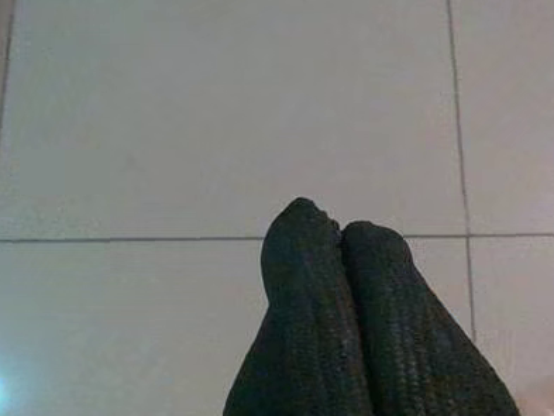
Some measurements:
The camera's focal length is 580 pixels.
I need to know: is the spot at x=354, y=381 nearer the camera than the spot at x=470, y=285 is? (Y/N)
Answer: Y
I need to know: is the spot at x=536, y=381 nearer the camera than the spot at x=430, y=13 is? (Y/N)
Answer: Y
The spot at x=543, y=189 is how far from the spot at x=503, y=231?
Answer: 6.9 centimetres
What distance is there between the spot at x=536, y=381 and the spot at x=430, y=13?
Answer: 45.1 centimetres
Tell me how far into the scene the spot at x=550, y=184 sits, measured from the camera.
Answer: 63.7 centimetres
The spot at x=503, y=231 is how far from the camera?
Answer: 62.9 centimetres
i need the depth for the spot at x=543, y=189
Answer: 63.6 centimetres
Can you measure the spot at x=470, y=285 to the spot at x=550, y=184?
Answer: 15.2 centimetres
